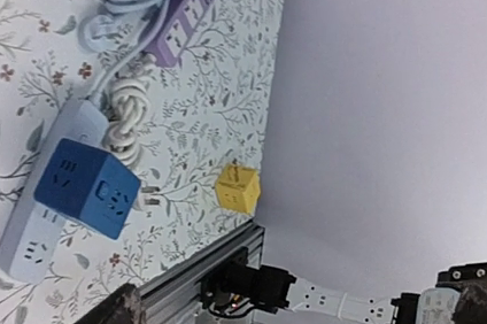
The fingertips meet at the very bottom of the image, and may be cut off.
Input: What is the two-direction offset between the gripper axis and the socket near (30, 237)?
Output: Left: 8.8 inches, down: 4.7 inches
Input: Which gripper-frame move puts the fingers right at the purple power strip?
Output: Left: 5.3 inches, up: 0.4 inches, forward: 15.8 inches
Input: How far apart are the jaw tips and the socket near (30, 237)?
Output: 11.2 inches
